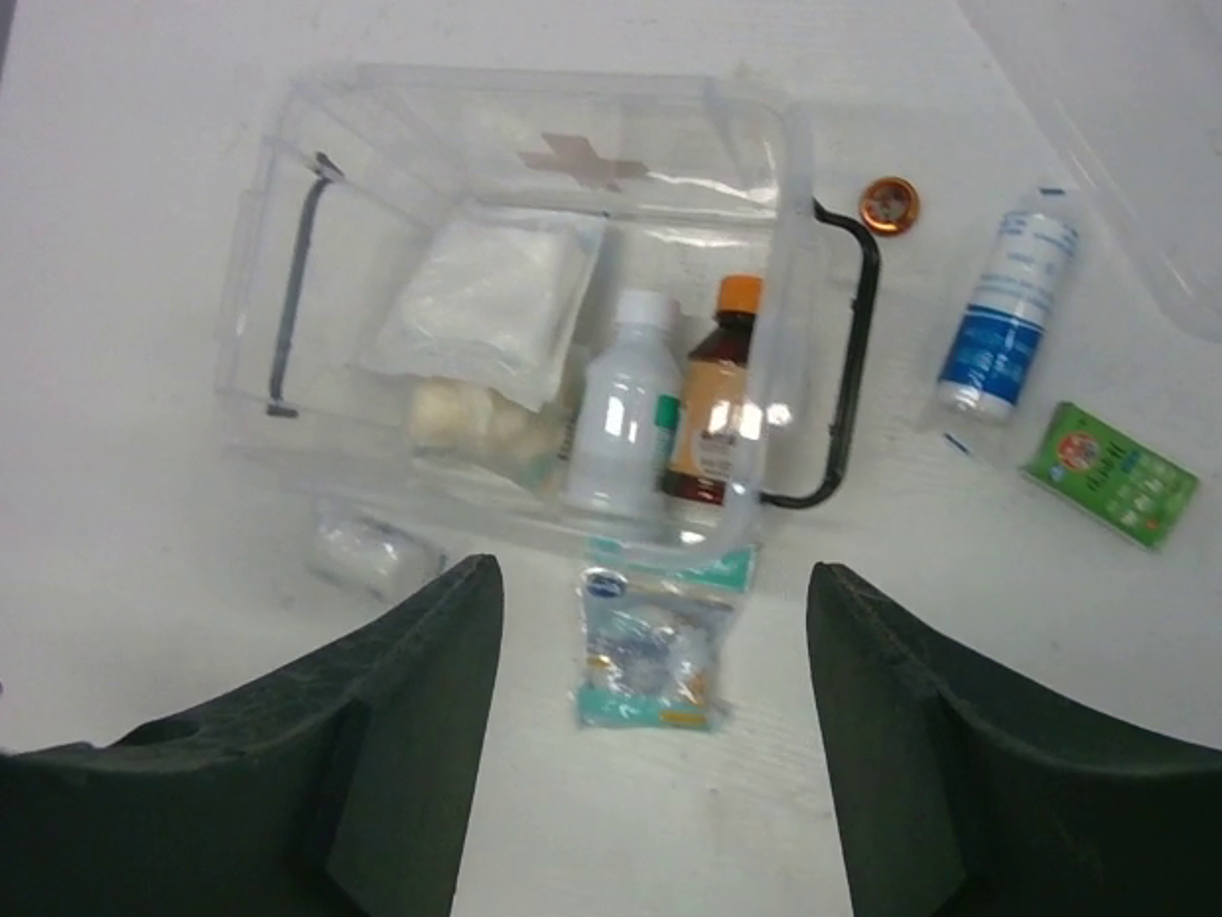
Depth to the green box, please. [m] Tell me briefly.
0.340m or so.
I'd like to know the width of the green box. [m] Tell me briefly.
Probably around 0.033m.
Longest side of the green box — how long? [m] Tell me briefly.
I'd say 0.059m.
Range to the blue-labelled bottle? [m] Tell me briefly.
0.345m or so.
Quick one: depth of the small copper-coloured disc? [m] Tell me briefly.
I'd estimate 0.384m.
